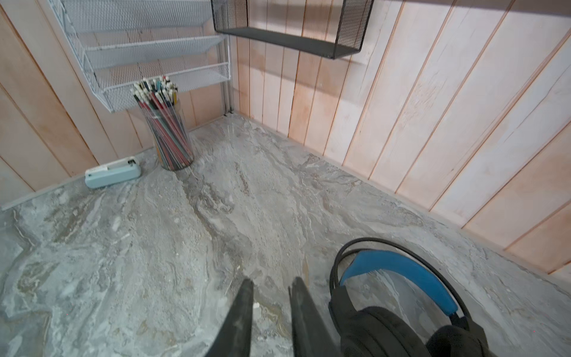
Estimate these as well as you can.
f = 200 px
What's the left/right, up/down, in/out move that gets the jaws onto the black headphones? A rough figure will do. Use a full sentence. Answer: The move that takes the tool tip to the black headphones, in its own frame, is 108 mm to the right, 141 mm down and 53 mm forward.
